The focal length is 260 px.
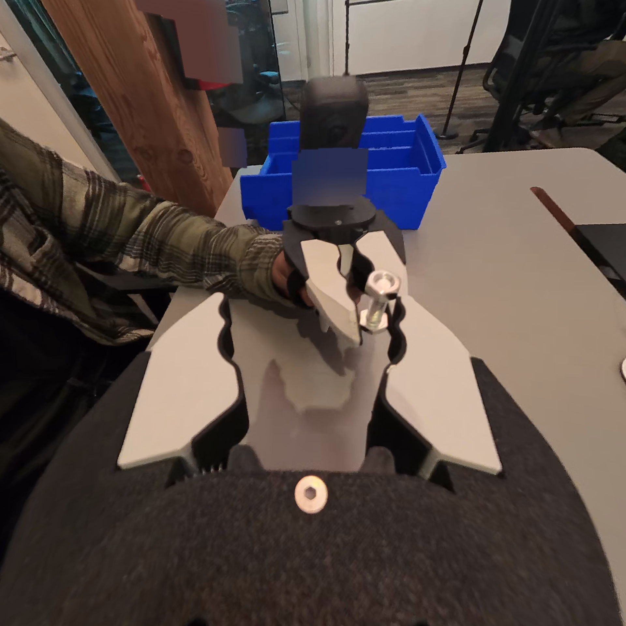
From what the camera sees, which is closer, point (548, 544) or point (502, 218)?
point (548, 544)

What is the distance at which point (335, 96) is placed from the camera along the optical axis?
16.6 centimetres

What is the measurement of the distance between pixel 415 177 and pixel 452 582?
1.309 feet

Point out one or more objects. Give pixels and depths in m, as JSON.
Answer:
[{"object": "blue bin", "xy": [399, 189], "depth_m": 0.367}, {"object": "bolt", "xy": [374, 306], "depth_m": 0.147}, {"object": "plaid sleeve", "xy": [152, 237], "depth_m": 0.362}, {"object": "wooden post", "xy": [135, 101], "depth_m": 0.560}]

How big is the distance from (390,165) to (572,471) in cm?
52.9

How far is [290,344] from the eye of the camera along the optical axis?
12.38 inches

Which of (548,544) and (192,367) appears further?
(192,367)

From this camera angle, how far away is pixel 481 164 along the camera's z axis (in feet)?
1.785

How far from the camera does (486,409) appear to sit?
0.231ft

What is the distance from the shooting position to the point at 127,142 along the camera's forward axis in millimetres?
625

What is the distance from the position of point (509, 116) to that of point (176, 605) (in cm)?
141.5

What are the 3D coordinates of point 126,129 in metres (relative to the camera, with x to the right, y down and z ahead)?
(-0.428, -0.422, 0.603)

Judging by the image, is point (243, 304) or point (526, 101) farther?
point (526, 101)

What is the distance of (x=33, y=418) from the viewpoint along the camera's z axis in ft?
0.881

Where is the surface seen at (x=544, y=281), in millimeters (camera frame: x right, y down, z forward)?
(302, -41, 343)

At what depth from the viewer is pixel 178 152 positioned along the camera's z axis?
63.2 centimetres

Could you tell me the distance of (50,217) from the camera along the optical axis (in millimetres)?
310

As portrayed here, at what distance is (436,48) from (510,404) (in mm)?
5338
